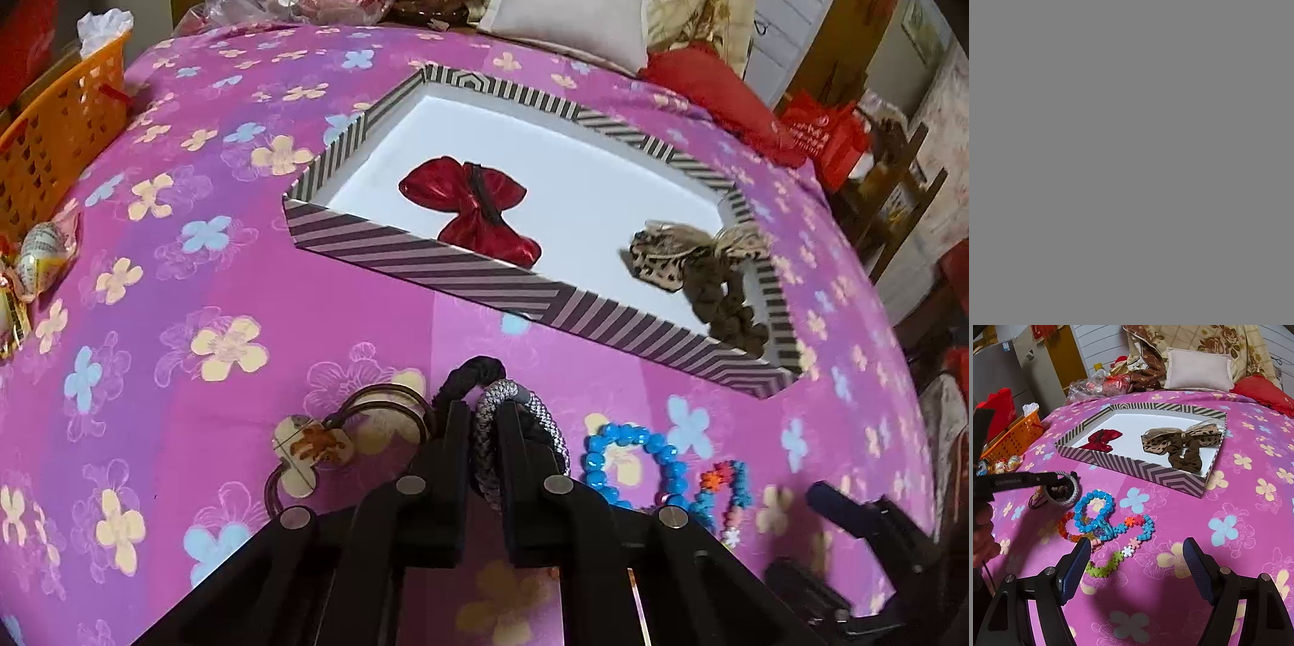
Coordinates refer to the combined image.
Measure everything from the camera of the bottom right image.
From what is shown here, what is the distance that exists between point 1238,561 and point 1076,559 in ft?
0.48

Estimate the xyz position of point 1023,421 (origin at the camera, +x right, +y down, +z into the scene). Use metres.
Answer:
(-0.434, -0.270, 0.452)

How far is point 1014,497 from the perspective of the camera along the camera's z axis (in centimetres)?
28.6

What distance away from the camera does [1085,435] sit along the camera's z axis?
0.38 metres

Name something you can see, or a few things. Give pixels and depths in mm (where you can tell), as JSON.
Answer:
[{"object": "red bow", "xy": [1103, 441], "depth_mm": 308}, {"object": "orange basket", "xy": [1014, 439], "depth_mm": 443}, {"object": "blue bead bracelet", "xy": [1094, 510]}, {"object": "striped tray", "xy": [1133, 470], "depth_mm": 214}, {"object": "leopard-print bow scrunchie", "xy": [1180, 446], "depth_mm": 222}, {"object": "coloured flower-bead chain", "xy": [1131, 540]}]

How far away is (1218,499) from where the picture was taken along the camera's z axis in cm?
16.8

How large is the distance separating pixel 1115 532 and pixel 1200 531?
0.311ft

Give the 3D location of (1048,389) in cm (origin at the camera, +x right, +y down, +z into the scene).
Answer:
(-90.4, -107.4, 122.2)

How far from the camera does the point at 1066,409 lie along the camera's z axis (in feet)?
2.38

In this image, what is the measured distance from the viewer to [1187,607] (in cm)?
9.7

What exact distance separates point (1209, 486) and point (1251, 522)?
7.3cm

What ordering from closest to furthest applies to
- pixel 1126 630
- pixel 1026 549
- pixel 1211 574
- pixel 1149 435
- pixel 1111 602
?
pixel 1211 574 → pixel 1126 630 → pixel 1111 602 → pixel 1026 549 → pixel 1149 435

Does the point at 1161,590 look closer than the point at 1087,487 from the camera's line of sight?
Yes

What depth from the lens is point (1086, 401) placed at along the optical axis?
30.07 inches

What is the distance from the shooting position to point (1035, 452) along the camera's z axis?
1.360 feet

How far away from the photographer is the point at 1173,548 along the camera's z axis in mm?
141

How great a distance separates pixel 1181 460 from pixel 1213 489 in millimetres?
59

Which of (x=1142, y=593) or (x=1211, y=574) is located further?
(x=1142, y=593)
